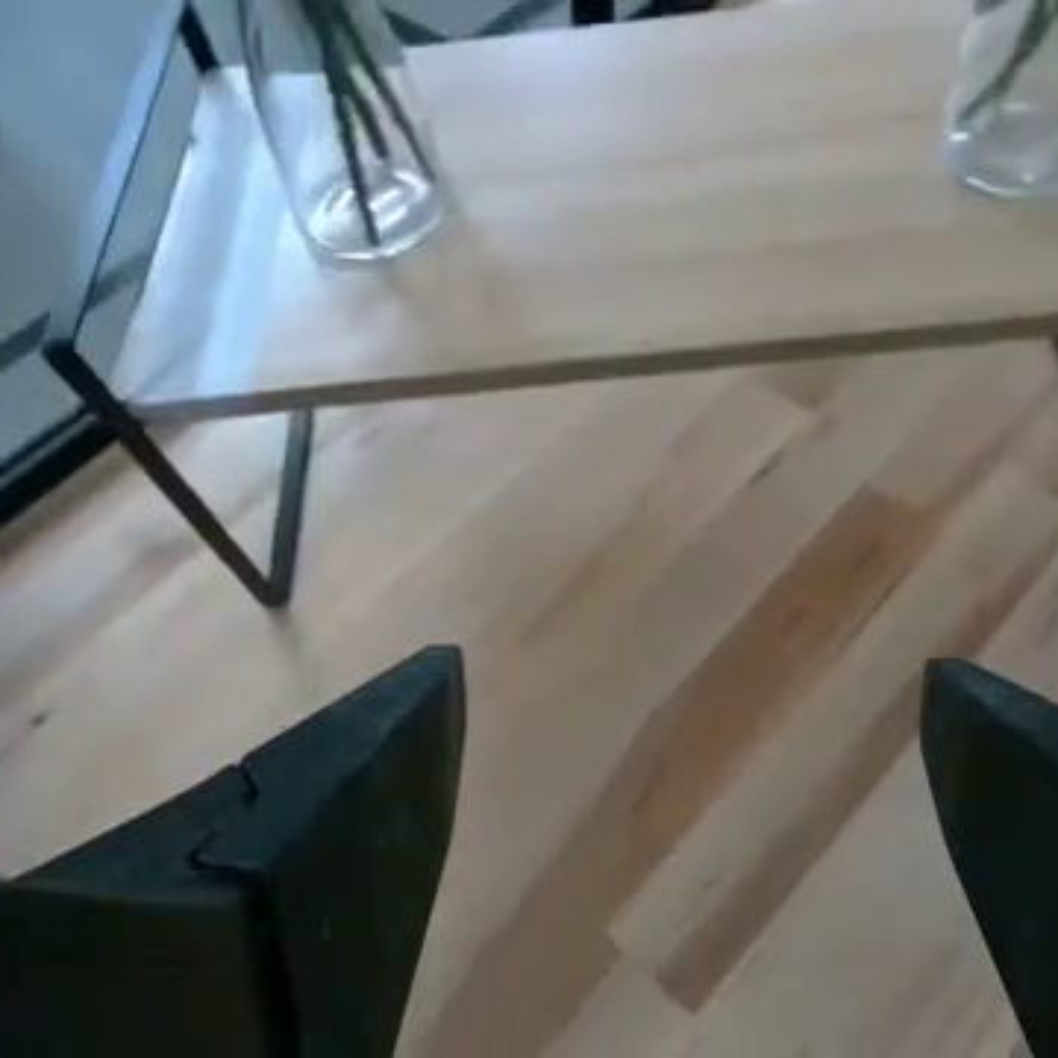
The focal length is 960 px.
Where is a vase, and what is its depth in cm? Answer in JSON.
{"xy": [324, 54], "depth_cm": 29.6}
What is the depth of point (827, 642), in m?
0.413
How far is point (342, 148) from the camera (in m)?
0.320
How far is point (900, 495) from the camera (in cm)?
44.9
